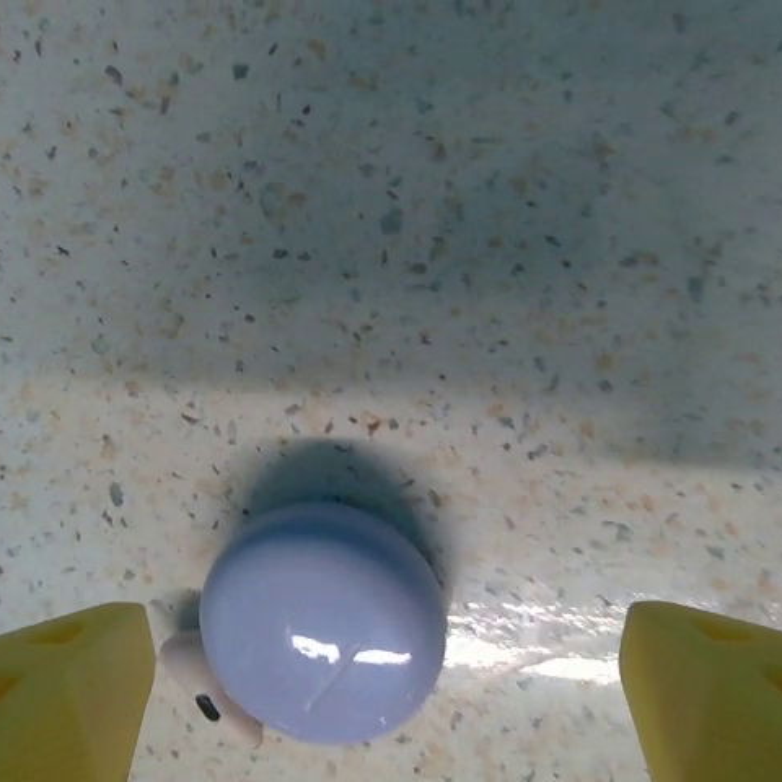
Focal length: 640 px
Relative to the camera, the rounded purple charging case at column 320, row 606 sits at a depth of 11.9 centimetres.
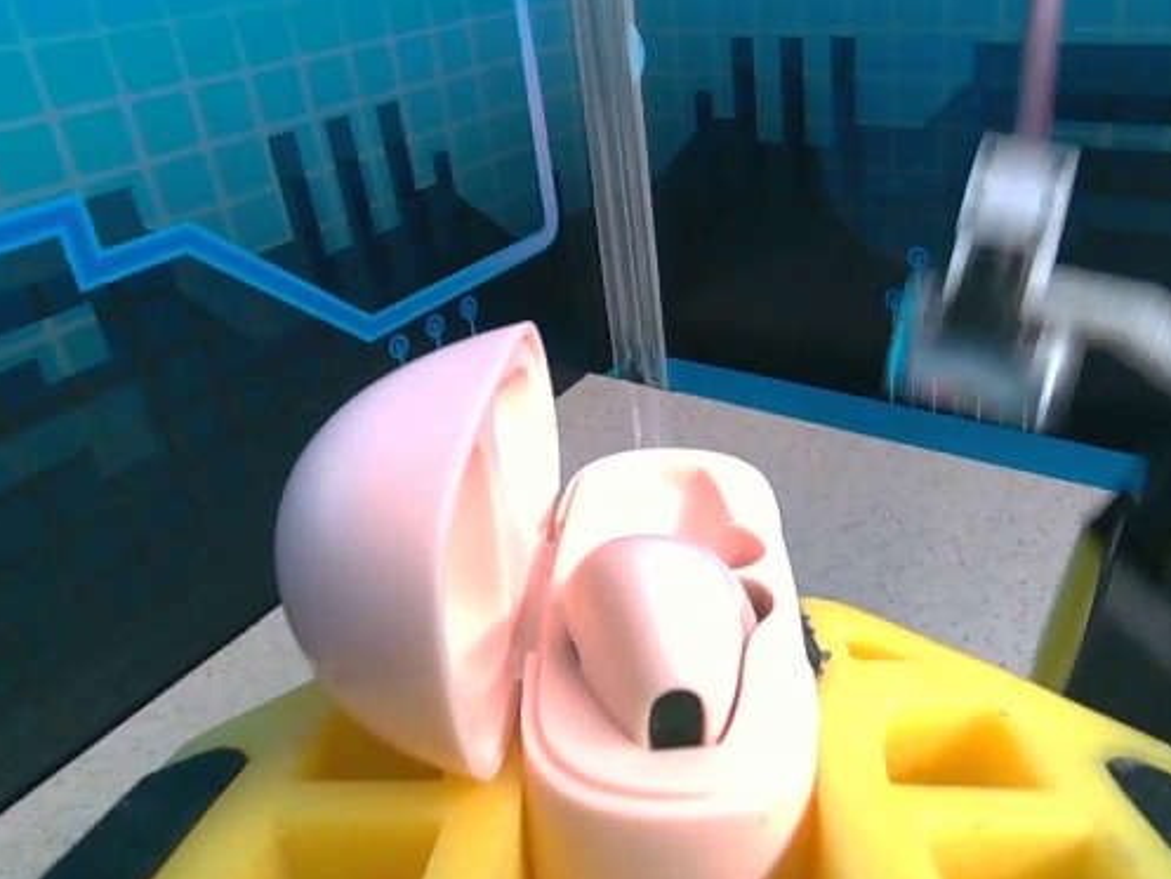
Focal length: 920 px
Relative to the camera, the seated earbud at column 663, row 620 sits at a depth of 5.8 centimetres.
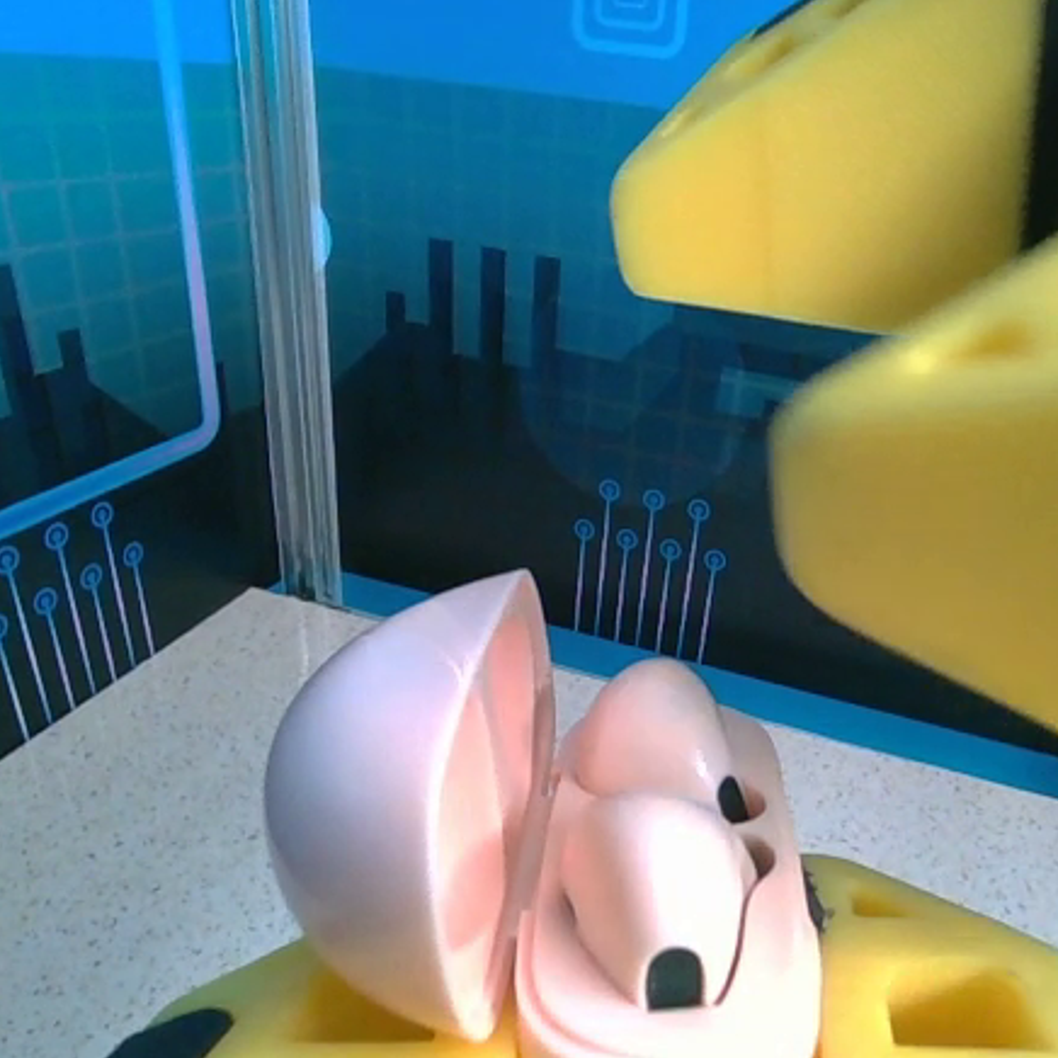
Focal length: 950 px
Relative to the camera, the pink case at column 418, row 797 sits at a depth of 5.6 centimetres.
